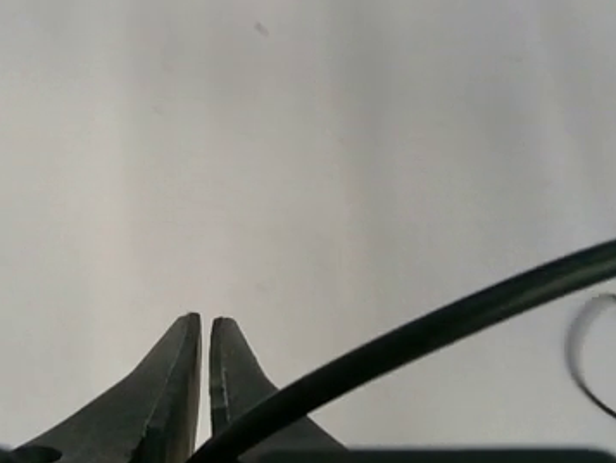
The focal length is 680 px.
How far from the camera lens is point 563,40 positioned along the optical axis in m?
0.587

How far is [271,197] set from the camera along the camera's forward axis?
0.461 metres

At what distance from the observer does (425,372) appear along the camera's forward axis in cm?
46.0

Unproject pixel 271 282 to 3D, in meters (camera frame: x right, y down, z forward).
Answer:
(-0.024, 0.034, 0.444)

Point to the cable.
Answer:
(458,310)

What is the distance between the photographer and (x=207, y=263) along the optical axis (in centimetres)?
43.3

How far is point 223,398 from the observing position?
9.4 centimetres

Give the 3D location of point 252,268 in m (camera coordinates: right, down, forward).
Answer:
(-0.037, 0.025, 0.442)

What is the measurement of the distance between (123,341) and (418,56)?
12.23 inches

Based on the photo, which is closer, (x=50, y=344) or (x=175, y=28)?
(x=50, y=344)

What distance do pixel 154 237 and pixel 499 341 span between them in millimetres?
249

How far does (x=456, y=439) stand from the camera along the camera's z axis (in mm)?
454

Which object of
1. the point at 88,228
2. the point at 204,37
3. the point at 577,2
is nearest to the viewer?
the point at 88,228

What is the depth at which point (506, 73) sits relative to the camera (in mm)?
558

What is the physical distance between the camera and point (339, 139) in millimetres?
491

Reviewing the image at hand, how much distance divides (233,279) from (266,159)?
3.48 inches

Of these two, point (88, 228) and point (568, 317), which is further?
point (568, 317)
